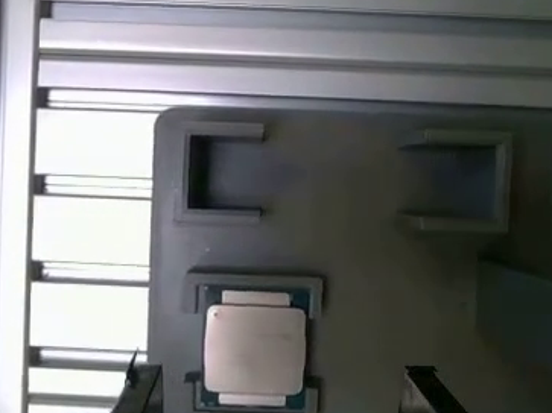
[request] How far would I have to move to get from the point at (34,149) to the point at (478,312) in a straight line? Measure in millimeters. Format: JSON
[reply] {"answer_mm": 211}
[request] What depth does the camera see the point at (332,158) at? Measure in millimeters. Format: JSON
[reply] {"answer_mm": 266}
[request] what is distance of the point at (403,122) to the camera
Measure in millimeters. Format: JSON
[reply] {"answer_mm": 267}
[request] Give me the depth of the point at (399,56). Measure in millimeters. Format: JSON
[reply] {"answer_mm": 272}
